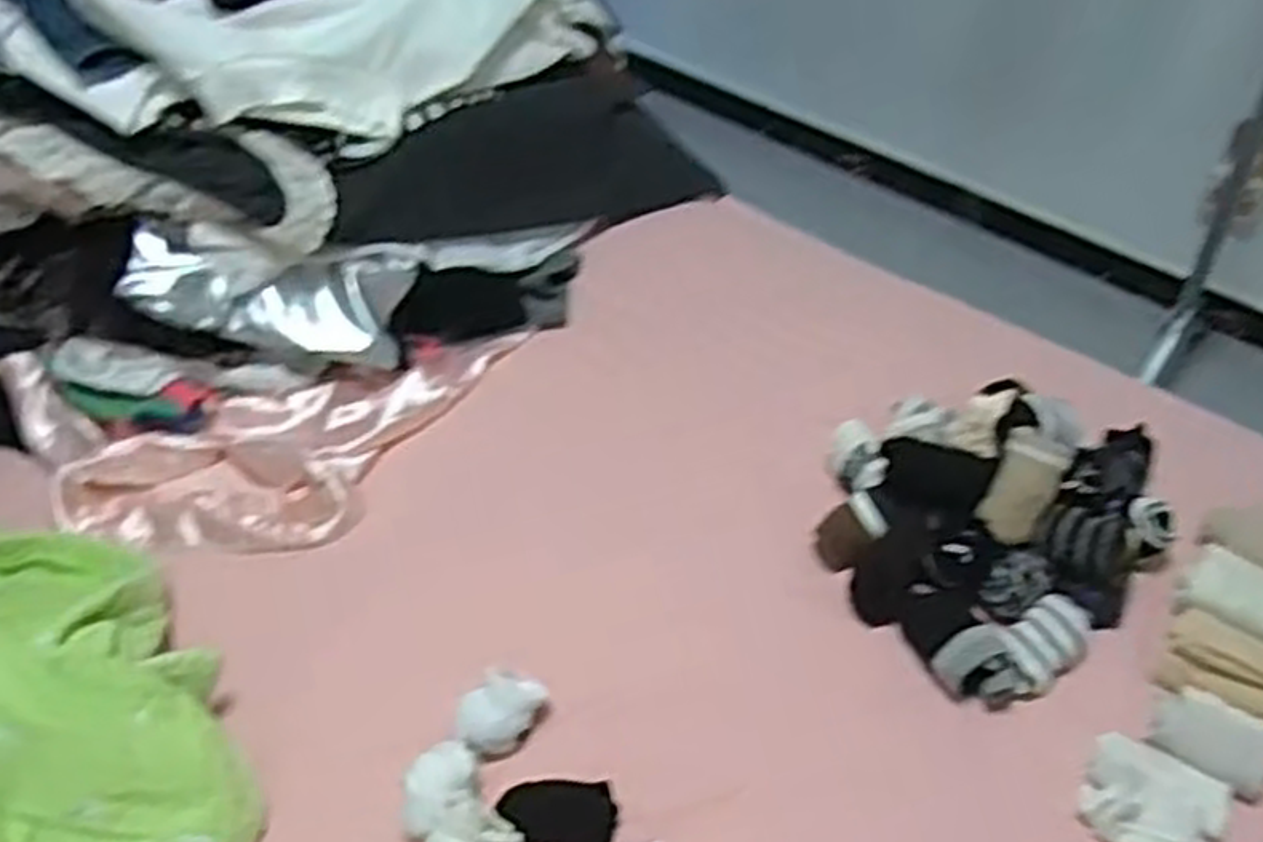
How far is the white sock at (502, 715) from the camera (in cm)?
97.4
